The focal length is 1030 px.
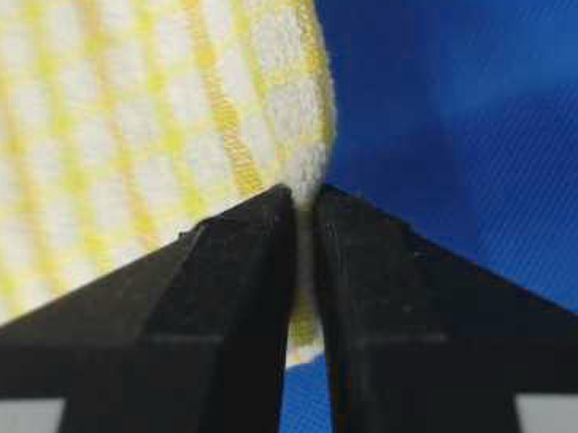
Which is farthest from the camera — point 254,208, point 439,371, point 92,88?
point 92,88

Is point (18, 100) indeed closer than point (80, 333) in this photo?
No

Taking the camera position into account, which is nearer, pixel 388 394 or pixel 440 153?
pixel 388 394

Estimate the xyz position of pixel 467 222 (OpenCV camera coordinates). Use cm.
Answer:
(3.5, 0.1, 20.3)

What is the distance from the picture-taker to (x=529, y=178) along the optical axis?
0.658 ft

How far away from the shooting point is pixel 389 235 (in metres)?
0.121

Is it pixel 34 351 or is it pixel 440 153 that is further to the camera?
pixel 440 153

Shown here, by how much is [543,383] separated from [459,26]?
0.438ft

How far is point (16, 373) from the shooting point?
8.1cm

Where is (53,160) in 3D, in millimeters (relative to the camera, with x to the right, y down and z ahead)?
(-44, -10, 195)

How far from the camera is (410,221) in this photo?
206 millimetres

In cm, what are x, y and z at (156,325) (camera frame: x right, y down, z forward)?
(-1.2, 1.0, 9.1)

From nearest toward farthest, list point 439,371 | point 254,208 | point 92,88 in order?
point 439,371 < point 254,208 < point 92,88

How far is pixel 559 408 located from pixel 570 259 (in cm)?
12.5

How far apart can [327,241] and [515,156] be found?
8.7cm

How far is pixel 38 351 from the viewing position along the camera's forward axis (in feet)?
0.275

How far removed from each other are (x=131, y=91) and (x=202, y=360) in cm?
11.4

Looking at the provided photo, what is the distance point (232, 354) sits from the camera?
0.288 feet

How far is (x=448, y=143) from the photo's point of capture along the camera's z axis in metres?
0.204

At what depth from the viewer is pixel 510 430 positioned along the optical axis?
79 mm

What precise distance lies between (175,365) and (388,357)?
1.8 cm

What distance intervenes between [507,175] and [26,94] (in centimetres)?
9.4

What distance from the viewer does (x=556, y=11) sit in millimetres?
200
